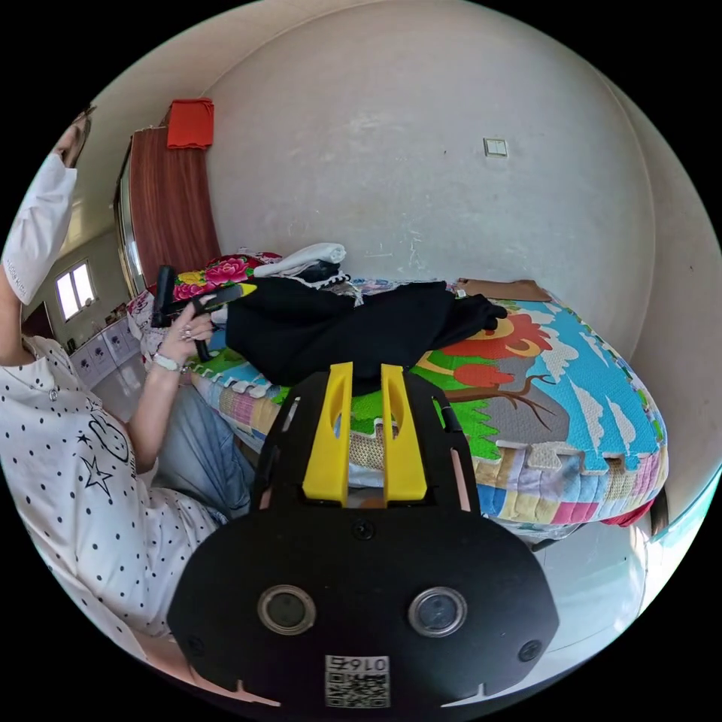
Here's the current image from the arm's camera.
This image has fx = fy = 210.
Depth check: is point (438,271) in front of point (204,424) from the camera's point of view?

No.

